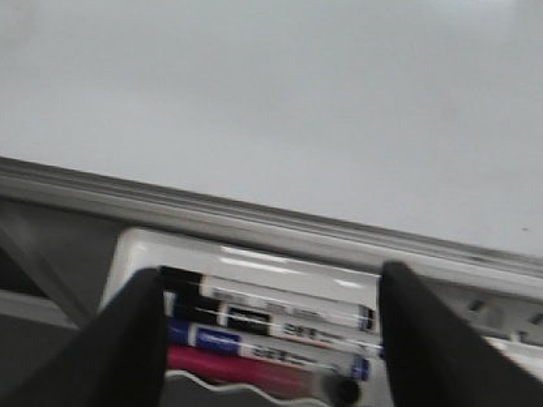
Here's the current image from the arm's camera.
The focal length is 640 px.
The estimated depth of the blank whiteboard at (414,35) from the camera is 244 millimeters.
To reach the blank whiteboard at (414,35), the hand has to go right.
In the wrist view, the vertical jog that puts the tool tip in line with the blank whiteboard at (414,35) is 21 millimeters up.
